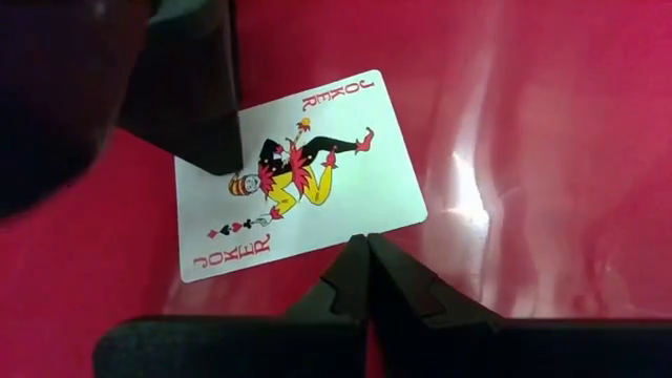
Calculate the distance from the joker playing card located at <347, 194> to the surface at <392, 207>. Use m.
0.016
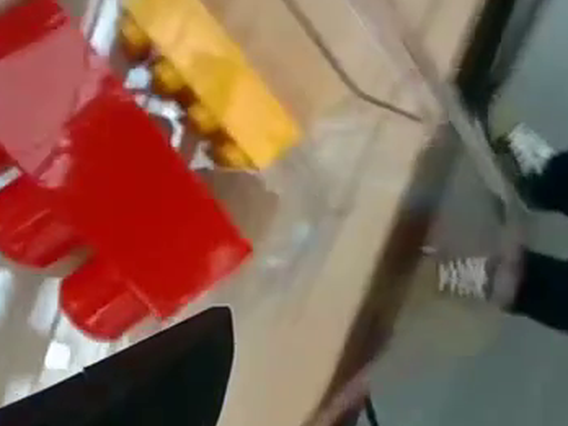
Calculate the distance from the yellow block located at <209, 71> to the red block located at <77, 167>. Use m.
0.050
